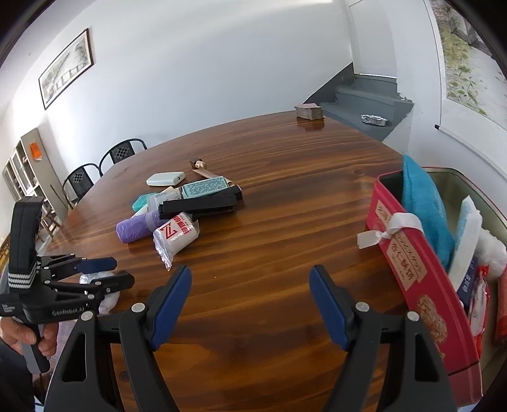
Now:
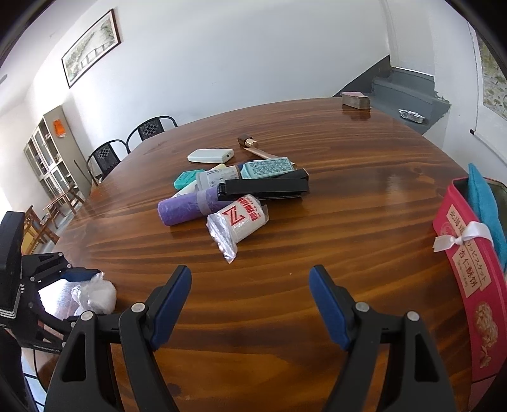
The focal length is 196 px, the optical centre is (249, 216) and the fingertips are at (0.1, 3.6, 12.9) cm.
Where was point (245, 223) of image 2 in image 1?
[178, 237]
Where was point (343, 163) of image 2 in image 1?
[277, 176]
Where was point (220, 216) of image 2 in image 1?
[159, 232]
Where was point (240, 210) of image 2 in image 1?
[173, 226]
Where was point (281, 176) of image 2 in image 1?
[216, 194]
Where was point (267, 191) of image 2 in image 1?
[199, 208]
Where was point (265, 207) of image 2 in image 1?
[196, 222]
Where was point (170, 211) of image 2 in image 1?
[125, 231]
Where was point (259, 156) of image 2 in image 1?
[204, 176]
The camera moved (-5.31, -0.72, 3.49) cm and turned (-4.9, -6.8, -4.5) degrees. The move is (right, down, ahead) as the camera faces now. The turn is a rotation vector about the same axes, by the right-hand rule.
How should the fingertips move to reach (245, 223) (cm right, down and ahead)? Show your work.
Same point in image 1: (178, 237)
Lens distortion: too large to triangulate
Depth ~ 18.7 cm
Right of the camera = (x - centre x) * depth / focal length = (245 - 249) * 18.7 / 196 = -0.4 cm
Down from the camera = (y - centre y) * depth / focal length = (223 - 216) * 18.7 / 196 = 0.7 cm
From the fingertips = (right, down, depth) - fingertips = (-0.4, 0.7, 18.7) - (0.1, 3.6, 12.9) = (-0.5, -2.9, 5.8) cm
Between the fingers? no
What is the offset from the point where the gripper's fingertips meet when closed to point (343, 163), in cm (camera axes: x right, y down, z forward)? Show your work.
Same point in image 1: (277, 176)
Lens distortion: too large to triangulate
Depth ~ 27.6 cm
Right of the camera ~ 14.9 cm
Down from the camera ~ -8.4 cm
From the fingertips = (right, down, depth) - fingertips = (14.9, -8.4, 27.6) - (0.1, 3.6, 12.9) = (14.8, -12.0, 14.7) cm
Between the fingers? no
